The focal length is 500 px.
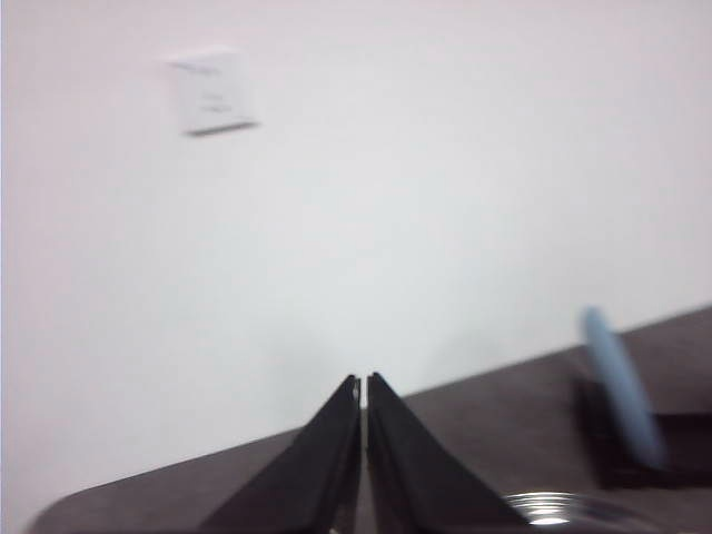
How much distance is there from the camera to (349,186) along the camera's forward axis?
749 millimetres

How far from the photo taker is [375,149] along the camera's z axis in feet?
2.448

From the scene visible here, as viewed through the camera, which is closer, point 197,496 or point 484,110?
point 197,496

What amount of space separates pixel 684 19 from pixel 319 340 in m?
0.795

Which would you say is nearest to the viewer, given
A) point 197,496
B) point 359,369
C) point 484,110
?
point 197,496

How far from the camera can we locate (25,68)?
625 mm

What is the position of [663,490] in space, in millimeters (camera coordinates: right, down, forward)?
(350, 267, 605)

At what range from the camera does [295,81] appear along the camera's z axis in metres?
0.703

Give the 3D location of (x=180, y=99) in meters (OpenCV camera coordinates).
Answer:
(-0.252, -0.222, 0.675)

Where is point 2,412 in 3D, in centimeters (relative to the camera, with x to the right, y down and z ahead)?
(-50.5, 20.1, 69.4)

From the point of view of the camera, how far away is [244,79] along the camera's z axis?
0.689 m

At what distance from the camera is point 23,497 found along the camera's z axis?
735mm

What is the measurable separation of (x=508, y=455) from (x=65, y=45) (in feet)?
2.580

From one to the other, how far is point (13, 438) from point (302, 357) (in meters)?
0.414

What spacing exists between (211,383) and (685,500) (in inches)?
25.16

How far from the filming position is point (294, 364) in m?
0.796

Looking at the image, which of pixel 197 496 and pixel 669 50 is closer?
pixel 197 496

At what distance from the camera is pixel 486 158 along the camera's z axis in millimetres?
794

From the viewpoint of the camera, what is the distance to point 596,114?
824mm

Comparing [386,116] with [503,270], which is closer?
[386,116]

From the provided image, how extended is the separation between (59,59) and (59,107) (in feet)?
0.191

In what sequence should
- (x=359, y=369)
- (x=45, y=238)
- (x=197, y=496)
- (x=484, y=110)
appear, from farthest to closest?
(x=359, y=369)
(x=484, y=110)
(x=197, y=496)
(x=45, y=238)

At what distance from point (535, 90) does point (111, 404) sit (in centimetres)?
79.0
